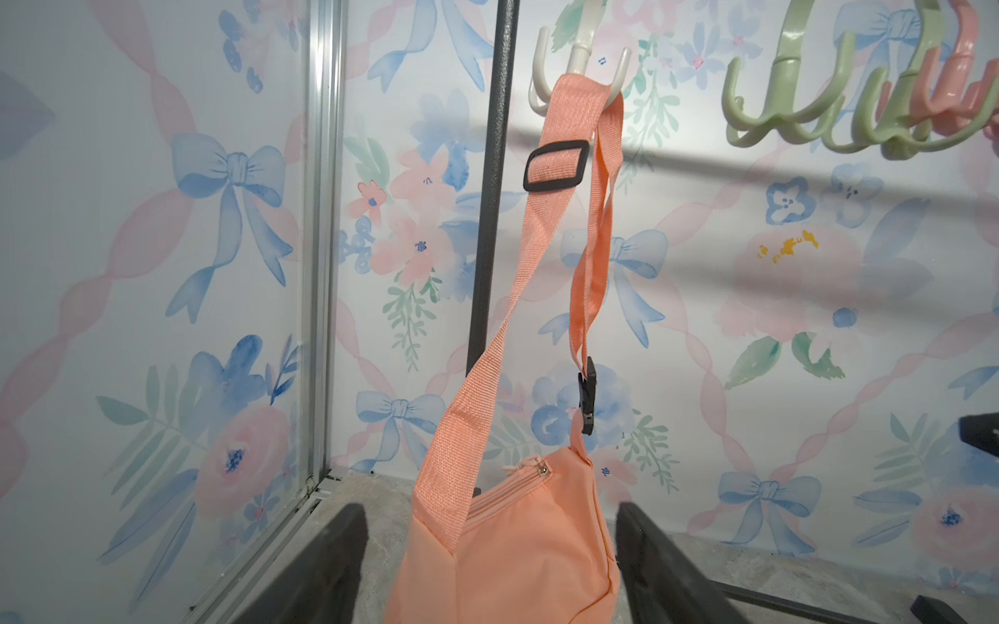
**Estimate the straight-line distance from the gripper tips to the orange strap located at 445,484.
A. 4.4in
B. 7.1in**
A

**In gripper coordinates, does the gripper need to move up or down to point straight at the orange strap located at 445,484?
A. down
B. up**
A

